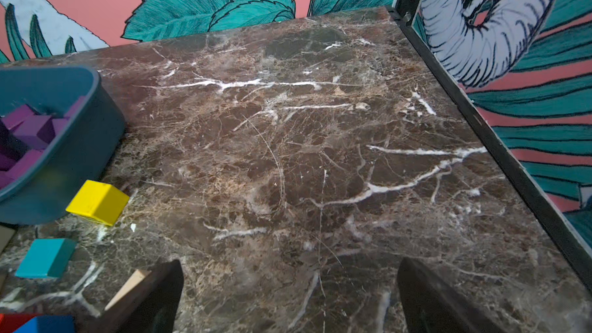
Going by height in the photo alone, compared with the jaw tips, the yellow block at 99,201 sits higher.
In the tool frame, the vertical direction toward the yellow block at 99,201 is down.
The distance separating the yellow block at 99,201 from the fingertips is 20 centimeters.
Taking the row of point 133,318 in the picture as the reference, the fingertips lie above it.
